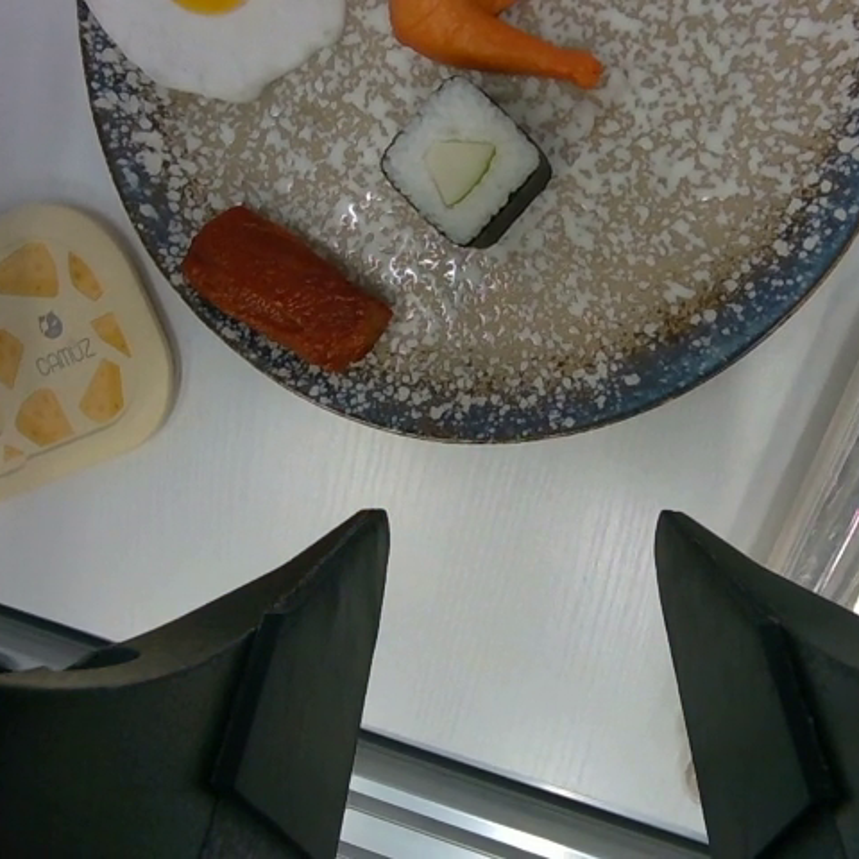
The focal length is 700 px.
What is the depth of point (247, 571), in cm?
29.9
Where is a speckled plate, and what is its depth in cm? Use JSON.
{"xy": [722, 169], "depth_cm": 22.7}
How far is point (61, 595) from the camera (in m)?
0.318
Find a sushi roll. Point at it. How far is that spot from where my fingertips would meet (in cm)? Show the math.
Where the fingertips would meet: pixel (519, 528), depth ≈ 14.9 cm
Sushi roll: pixel (467, 169), depth ≈ 21.8 cm
Forward = object depth − fingertip depth = 21.8 − 14.9 = 6.9 cm
Right of the fingertips ≈ -1.7 cm
Down from the fingertips ≈ -10.3 cm
Distance = √(forward² + right² + down²) = √(6.9² + (-1.7)² + (-10.3)²) = 12.5 cm
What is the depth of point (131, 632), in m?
0.317
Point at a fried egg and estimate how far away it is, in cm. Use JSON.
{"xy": [221, 49], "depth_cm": 23.5}
